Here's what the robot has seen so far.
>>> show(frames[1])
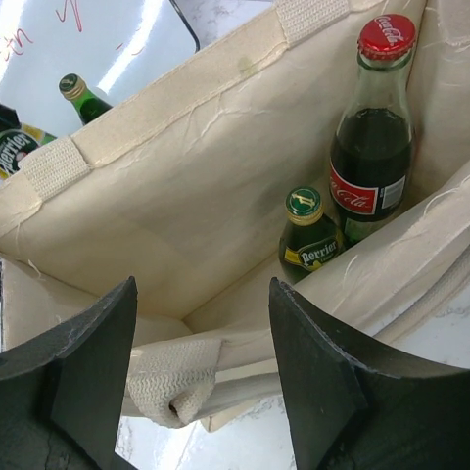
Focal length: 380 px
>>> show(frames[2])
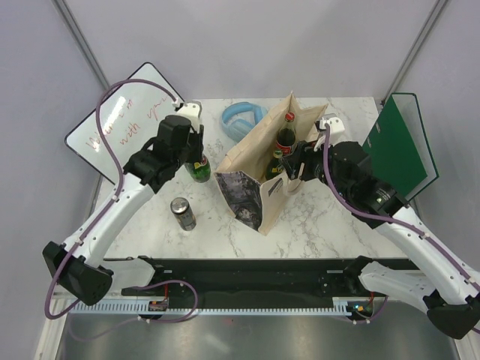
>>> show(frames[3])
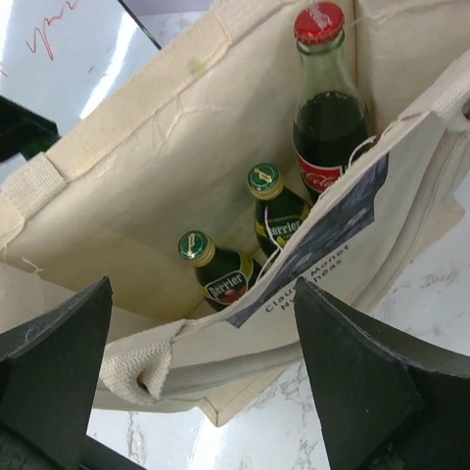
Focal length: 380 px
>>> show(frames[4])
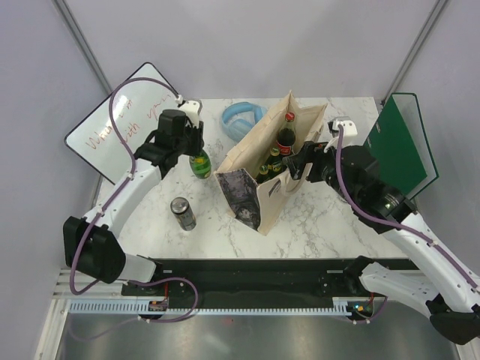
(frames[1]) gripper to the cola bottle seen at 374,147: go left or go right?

right

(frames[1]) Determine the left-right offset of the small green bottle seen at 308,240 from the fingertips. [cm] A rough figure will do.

9 centimeters right

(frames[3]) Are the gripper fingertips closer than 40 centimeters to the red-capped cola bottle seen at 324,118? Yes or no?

yes

